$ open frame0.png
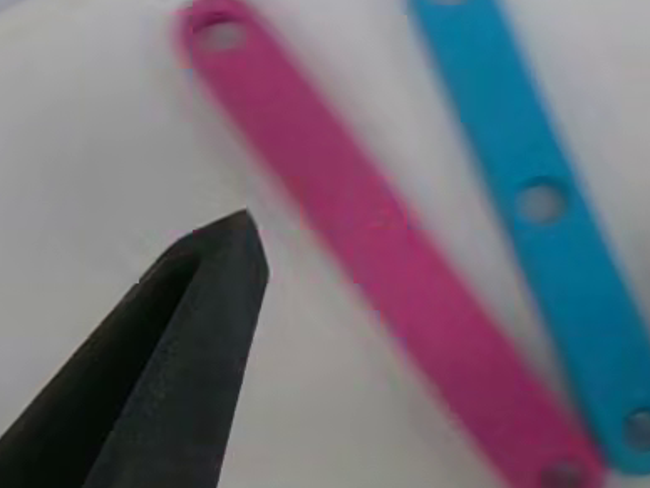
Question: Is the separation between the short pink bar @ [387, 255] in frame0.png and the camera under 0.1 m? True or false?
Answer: False.

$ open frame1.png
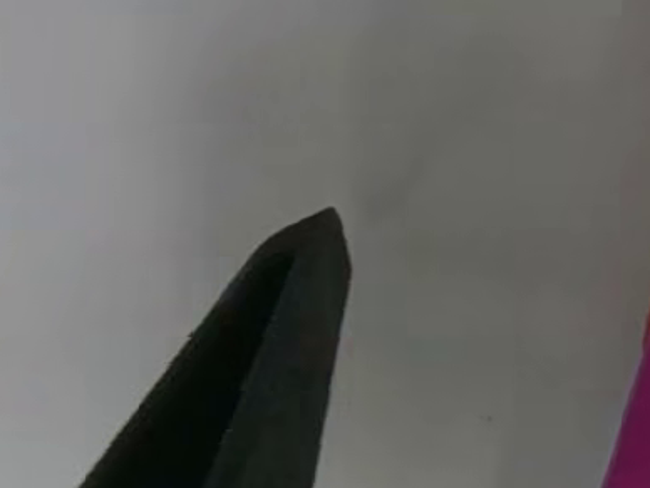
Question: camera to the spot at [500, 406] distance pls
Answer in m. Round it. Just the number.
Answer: 0.14

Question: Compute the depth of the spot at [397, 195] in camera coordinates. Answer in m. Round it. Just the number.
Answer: 0.13

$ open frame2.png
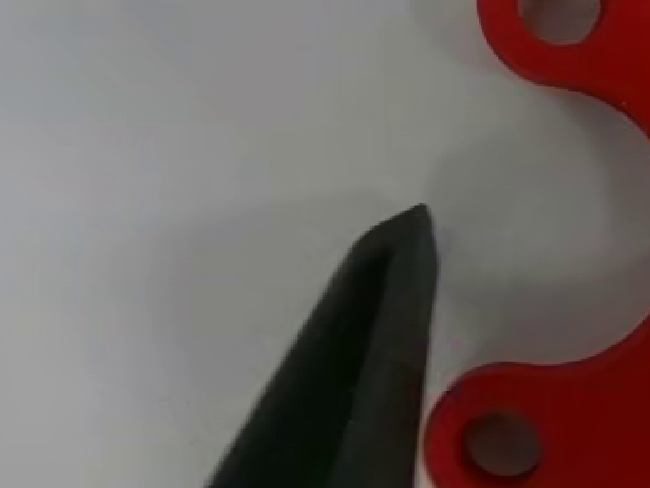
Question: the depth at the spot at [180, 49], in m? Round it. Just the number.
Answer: 0.13

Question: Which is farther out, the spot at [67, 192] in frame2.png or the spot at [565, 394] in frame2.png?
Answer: spot at [67, 192] in frame2.png

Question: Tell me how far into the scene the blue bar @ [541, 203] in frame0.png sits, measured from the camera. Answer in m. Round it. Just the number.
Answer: 0.22

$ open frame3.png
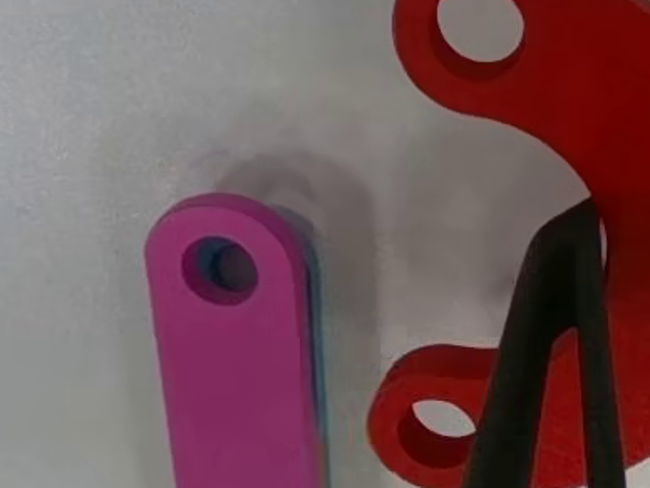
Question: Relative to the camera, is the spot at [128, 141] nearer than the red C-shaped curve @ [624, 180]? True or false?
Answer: False.

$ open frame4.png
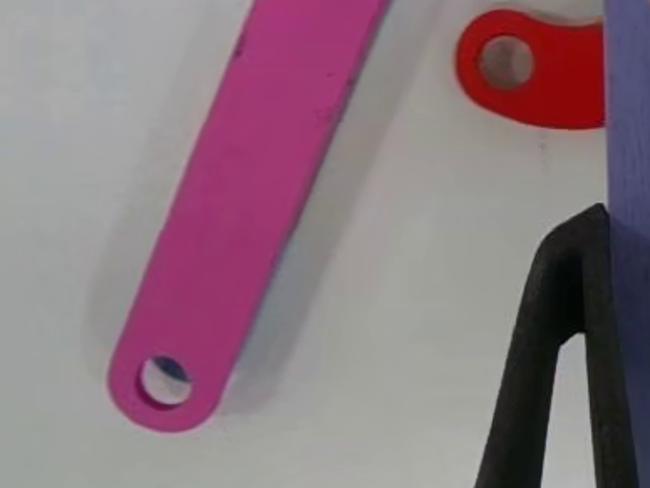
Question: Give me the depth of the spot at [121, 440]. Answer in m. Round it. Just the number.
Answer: 0.22

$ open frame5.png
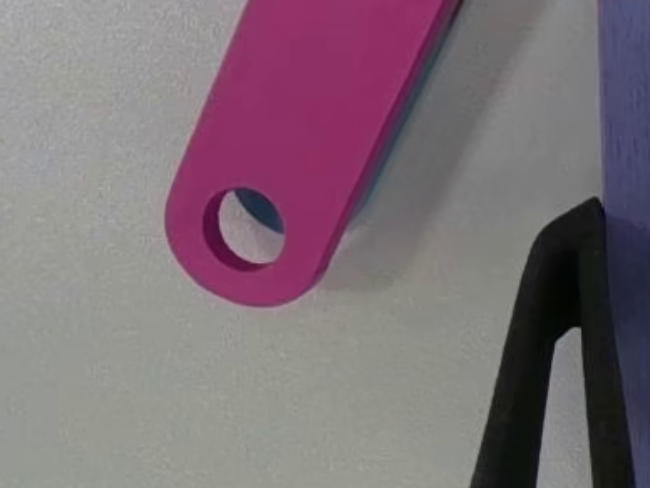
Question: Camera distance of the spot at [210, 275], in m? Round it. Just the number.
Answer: 0.13

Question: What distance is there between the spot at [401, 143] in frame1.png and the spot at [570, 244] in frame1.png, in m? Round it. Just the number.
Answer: 0.02

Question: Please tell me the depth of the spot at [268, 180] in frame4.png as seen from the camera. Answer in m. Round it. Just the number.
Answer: 0.19

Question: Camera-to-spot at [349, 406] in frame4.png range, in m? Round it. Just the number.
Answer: 0.21

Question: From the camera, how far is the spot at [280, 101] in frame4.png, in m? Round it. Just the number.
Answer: 0.19

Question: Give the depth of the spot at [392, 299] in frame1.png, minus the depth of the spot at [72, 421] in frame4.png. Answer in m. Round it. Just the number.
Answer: -0.08

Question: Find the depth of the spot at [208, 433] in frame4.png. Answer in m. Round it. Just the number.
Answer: 0.21

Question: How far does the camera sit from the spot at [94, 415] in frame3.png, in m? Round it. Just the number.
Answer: 0.18

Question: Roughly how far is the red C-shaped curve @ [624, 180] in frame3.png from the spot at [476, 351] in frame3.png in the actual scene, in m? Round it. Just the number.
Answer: 0.04

